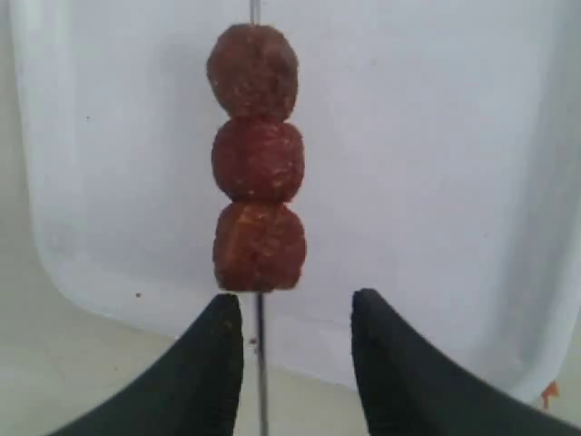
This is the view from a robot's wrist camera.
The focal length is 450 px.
How far must I push the gripper forward so the fingertips line up with the metal skewer located at (260,363)?

Around 4.0 centimetres.

Sideways adjustment for the white tray located at (436,182)?

Right 4.3 centimetres.

Report the white tray located at (436,182)'s offset above or below the gripper's aim line in the gripper's frame.

Up 3.2 centimetres.

